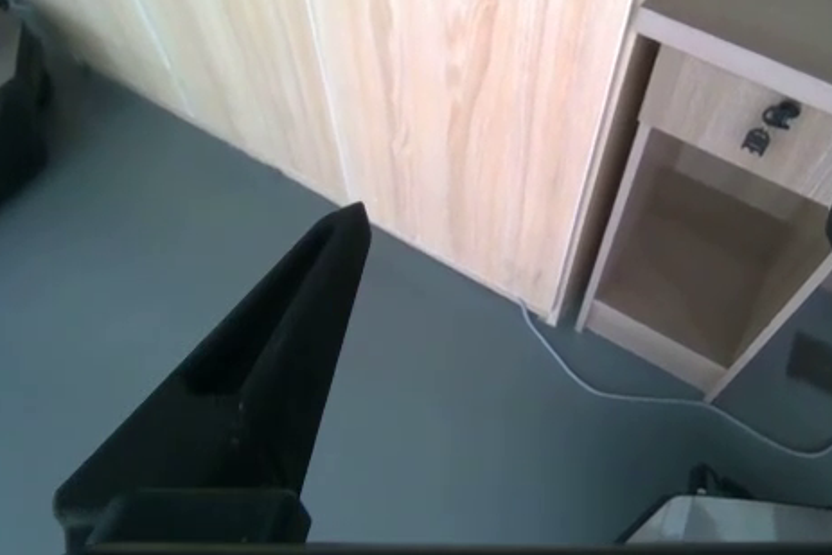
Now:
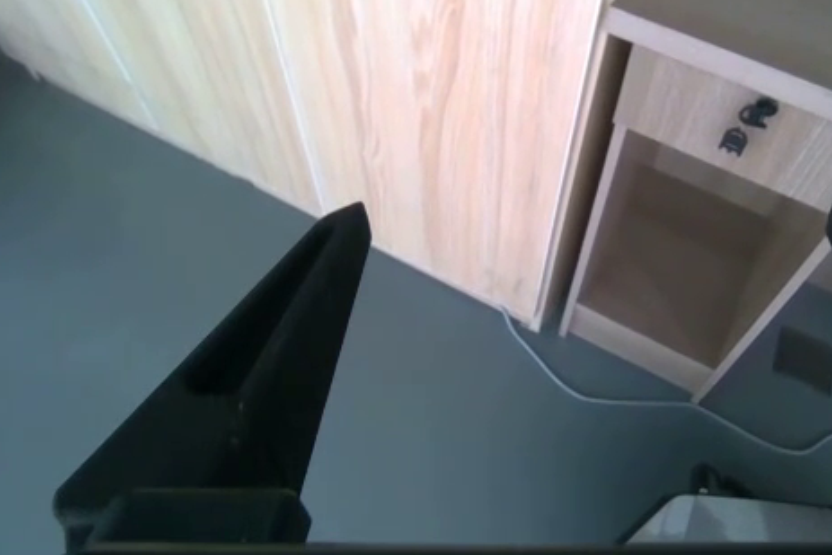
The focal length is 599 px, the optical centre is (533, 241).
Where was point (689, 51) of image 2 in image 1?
[715, 52]
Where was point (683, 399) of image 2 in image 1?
[696, 398]
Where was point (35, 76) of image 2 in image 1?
[79, 62]
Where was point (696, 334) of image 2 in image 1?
[711, 334]
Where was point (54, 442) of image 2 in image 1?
[89, 412]
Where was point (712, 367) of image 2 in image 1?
[725, 366]
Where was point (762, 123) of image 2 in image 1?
[785, 124]
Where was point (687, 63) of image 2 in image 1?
[713, 64]
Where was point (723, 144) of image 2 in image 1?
[745, 144]
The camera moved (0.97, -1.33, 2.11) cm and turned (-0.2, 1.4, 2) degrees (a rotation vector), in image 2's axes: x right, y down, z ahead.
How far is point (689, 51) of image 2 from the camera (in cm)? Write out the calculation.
In image 1: (715, 52)
Lens distortion: small
With the camera's turn undone = (715, 52) rotated by (0.2, -1.4, -2) degrees = (693, 45)
Disparity in y = 45 − 51 = -6 px, too small to triangulate
Depth ≈ 57.5 cm
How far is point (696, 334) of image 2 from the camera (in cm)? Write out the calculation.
In image 1: (711, 334)
Lens distortion: small
With the camera's turn undone = (711, 334) rotated by (0.2, -1.4, -2) degrees = (698, 325)
Disparity in y = 325 − 334 = -9 px, too small to triangulate
Depth ≈ 101.4 cm
